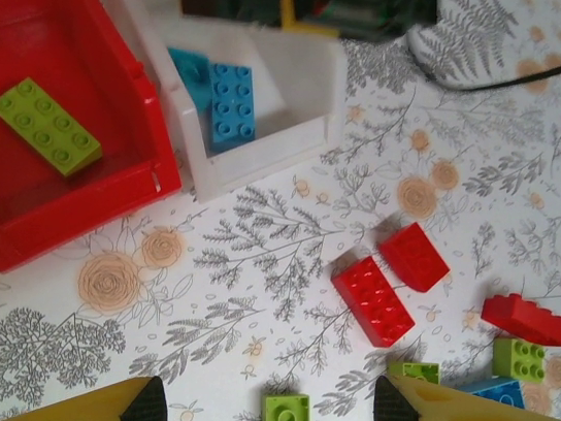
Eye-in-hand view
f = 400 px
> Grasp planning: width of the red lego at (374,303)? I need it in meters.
Approx. 0.034 meters
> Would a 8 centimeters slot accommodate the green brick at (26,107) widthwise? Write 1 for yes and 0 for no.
1
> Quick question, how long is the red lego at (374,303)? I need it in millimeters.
Approx. 63 millimeters
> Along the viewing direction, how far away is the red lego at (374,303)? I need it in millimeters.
Approx. 298 millimeters
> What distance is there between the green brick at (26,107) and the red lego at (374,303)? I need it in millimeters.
Approx. 273 millimeters
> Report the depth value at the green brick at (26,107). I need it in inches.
Approx. 10.0 inches
